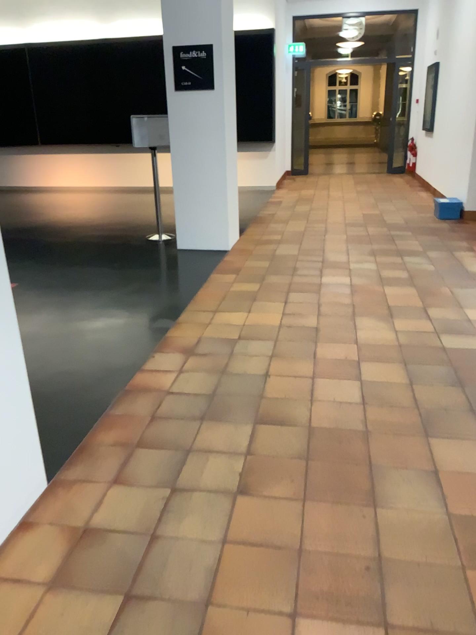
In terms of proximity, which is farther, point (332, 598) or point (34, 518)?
point (34, 518)

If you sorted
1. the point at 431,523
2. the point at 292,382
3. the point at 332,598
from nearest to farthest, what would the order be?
the point at 332,598 < the point at 431,523 < the point at 292,382

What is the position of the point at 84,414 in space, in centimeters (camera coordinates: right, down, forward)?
(-74, 50, 257)

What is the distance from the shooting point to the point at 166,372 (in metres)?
2.98

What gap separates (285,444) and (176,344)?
125 centimetres

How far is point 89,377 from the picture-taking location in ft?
9.66

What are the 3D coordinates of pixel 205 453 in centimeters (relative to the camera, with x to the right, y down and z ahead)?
(-13, 61, 225)

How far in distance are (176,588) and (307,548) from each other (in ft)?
1.44

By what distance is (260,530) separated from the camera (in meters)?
1.82

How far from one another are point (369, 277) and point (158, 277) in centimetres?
186

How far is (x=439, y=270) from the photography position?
4.72m

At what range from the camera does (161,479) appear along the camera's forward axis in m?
2.10

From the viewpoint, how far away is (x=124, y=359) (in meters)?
3.15

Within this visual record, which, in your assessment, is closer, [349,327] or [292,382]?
[292,382]

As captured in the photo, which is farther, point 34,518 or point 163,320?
point 163,320

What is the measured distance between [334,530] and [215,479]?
513mm

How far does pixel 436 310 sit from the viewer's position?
3.81 meters

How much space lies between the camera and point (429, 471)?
2100mm

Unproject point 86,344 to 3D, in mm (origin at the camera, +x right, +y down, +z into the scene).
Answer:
(-955, 218, 3365)

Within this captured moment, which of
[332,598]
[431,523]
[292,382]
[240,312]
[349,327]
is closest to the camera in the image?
[332,598]

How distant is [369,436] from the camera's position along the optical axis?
2334mm

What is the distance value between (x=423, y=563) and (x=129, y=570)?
3.05 ft

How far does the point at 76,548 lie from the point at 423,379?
75.5 inches
